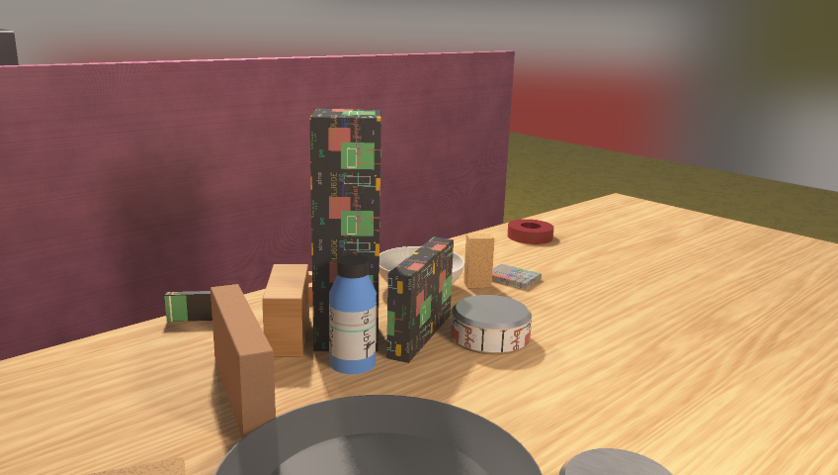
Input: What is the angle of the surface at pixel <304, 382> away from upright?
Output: 90 degrees
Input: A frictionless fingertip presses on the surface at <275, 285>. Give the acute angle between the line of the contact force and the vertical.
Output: 0 degrees
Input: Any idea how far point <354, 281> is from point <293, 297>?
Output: 7 cm
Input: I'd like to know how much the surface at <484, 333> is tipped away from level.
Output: 90 degrees
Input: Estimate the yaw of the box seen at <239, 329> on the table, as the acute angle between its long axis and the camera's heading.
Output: 24 degrees
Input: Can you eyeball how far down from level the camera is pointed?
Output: 18 degrees
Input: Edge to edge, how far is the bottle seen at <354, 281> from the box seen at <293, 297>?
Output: 3 cm
